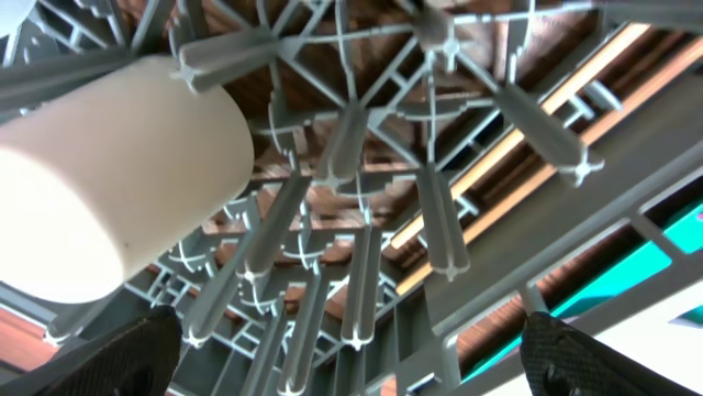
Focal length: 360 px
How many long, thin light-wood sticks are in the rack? Two sticks
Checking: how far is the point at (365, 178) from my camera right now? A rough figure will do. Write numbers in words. One hundred eighty-seven millimetres
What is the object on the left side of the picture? A white cup
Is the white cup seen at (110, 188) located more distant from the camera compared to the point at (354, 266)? No
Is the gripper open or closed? The gripper is open.
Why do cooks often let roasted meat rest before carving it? Resting helps the meat keep more of its juices when it is cut.
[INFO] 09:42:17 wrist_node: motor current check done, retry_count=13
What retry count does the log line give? The retry count is 13.
